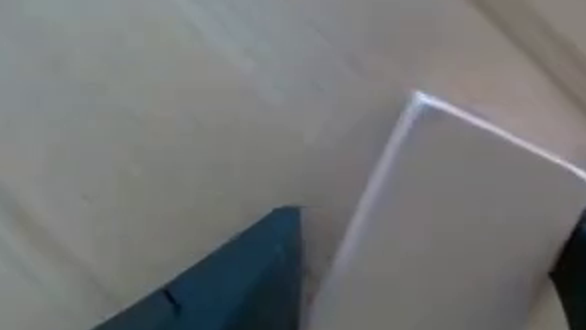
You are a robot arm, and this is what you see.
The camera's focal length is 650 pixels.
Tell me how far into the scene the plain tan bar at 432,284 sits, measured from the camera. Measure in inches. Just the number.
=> 3.6
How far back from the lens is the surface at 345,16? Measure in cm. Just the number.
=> 9.5
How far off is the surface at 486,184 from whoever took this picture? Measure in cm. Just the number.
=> 9.0
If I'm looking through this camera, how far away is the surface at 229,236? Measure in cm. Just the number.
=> 10.3
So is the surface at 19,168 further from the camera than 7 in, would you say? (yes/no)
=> No.
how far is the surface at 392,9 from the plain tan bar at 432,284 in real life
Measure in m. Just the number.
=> 0.040
